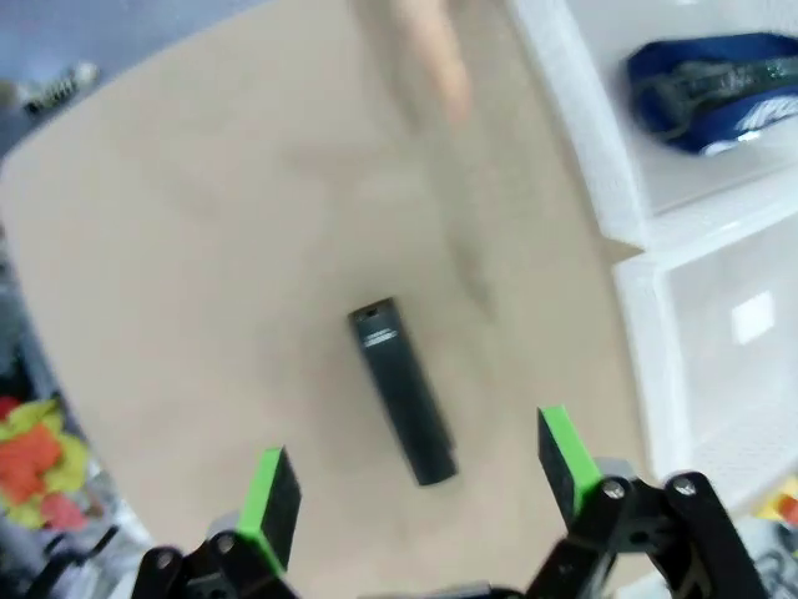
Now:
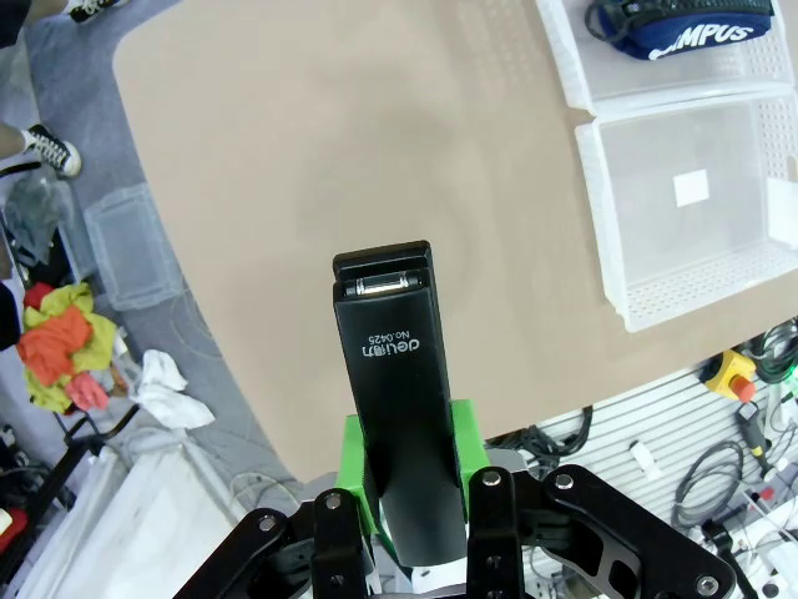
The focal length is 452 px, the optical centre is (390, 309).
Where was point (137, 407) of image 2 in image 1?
[116, 528]
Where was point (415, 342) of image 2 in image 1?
moved
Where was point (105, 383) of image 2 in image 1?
[80, 504]
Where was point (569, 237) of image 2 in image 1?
[609, 414]
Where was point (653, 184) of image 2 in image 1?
[711, 323]
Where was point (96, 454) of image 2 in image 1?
[79, 568]
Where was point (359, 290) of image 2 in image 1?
moved
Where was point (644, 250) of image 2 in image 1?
[697, 407]
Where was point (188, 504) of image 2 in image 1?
out of view
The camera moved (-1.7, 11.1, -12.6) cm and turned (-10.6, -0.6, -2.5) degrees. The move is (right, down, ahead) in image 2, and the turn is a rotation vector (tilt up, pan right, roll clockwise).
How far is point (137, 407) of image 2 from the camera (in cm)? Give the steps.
Match in image 1: (116, 528)
Lens distortion: too large to triangulate
Depth by eye: about 152.3 cm
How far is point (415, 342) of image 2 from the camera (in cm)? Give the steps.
Match in image 1: it moved, so can't triangulate
Depth by eye: about 12.5 cm
